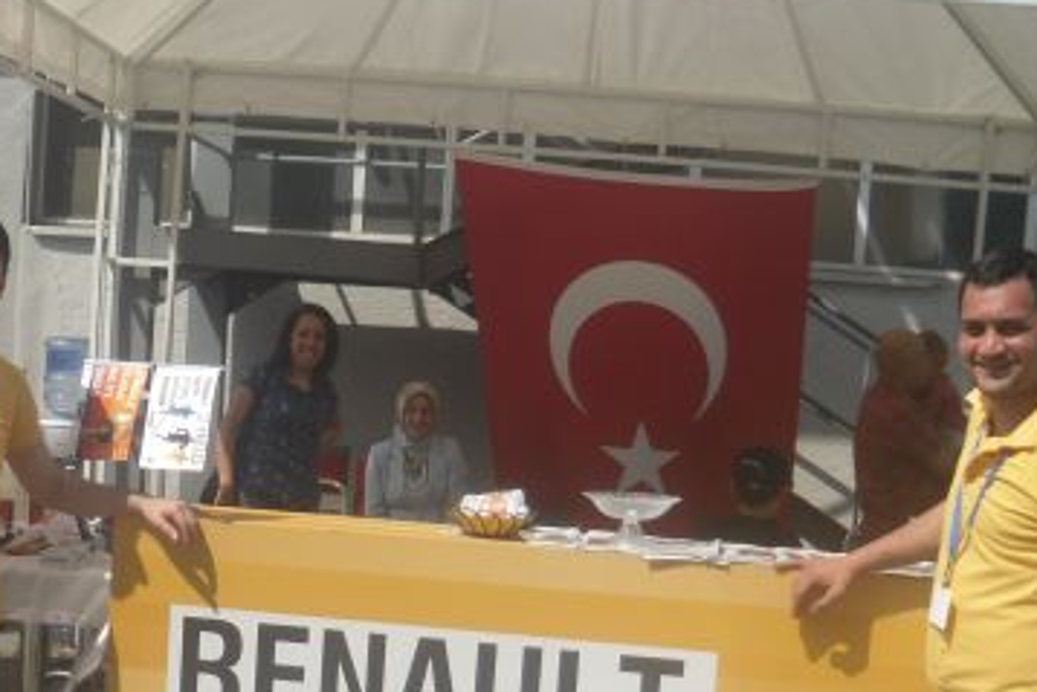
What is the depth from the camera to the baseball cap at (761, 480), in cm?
531.5
